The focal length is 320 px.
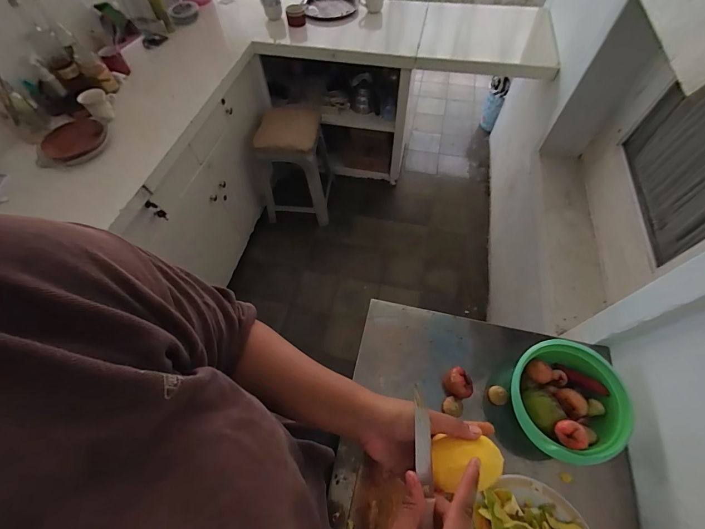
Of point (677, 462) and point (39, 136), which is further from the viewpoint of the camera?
point (39, 136)

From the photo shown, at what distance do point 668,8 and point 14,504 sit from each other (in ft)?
2.489

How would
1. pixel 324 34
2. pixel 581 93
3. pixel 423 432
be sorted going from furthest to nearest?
pixel 324 34 > pixel 581 93 > pixel 423 432

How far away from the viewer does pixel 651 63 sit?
83.8 cm

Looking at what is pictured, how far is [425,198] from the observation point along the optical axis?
1883 millimetres

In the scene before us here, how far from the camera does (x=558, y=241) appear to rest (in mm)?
1024

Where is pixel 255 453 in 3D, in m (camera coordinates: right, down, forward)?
(-0.071, 0.137, 0.231)

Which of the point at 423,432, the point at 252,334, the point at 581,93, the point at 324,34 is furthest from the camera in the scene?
the point at 324,34

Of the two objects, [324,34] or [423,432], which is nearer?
[423,432]

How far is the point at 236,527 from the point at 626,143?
1232 millimetres

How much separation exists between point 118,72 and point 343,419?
151.9 centimetres

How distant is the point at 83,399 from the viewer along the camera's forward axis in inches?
6.08

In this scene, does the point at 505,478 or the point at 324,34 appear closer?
the point at 505,478

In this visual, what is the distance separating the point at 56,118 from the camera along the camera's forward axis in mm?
1100

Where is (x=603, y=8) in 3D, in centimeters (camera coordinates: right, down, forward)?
(102.0, -104.0, 129.1)

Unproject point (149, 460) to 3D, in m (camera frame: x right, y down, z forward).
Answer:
(-0.105, 0.101, 0.165)

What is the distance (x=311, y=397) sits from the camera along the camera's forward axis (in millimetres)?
367

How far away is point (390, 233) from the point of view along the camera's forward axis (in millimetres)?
1775

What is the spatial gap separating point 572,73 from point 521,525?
5.901 ft

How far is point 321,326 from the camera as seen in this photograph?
1.472 metres

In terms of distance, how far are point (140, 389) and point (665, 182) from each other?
3.639 ft

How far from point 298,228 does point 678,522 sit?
162.4 cm

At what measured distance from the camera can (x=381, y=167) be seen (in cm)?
181.0
